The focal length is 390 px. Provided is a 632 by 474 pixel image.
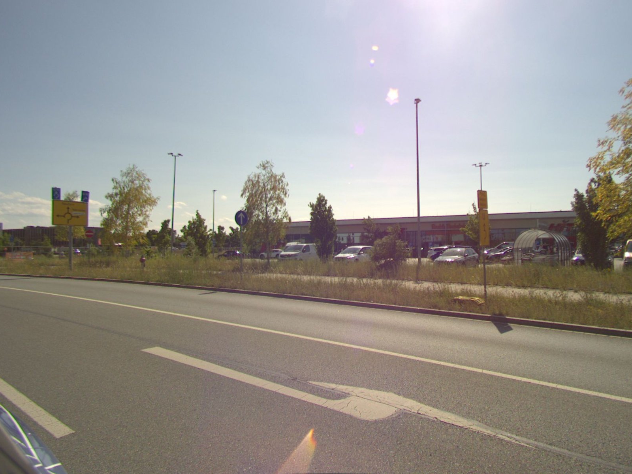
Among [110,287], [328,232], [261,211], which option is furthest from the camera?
[328,232]

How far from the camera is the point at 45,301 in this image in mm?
10993

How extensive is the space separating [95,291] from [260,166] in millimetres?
11844

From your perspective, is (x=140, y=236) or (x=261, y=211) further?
(x=140, y=236)

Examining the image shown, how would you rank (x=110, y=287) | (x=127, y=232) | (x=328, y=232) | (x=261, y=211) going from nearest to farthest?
(x=110, y=287), (x=261, y=211), (x=328, y=232), (x=127, y=232)

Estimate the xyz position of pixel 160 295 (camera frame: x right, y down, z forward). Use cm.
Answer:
(-488, 178, 1263)

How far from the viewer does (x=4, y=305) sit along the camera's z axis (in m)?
10.1

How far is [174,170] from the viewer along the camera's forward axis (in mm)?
38347

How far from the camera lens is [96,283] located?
1777 centimetres

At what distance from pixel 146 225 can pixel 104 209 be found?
3.21 meters

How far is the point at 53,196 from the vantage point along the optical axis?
22507mm

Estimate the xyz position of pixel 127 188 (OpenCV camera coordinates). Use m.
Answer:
(-15.43, -3.87, 33.13)

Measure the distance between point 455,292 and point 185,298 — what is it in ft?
25.8

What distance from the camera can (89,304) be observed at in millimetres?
10214

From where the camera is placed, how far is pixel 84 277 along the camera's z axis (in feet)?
64.3

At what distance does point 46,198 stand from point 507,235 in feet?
195

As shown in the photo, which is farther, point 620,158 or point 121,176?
point 121,176

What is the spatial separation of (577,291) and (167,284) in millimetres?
14067

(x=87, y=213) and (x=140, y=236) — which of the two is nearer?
(x=87, y=213)

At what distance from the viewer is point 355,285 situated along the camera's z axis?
43.2 ft

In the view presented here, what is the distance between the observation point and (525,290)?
1185 cm

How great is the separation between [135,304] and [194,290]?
397 centimetres

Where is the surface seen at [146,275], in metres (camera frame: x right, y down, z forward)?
(-7.22, 1.62, 17.23)
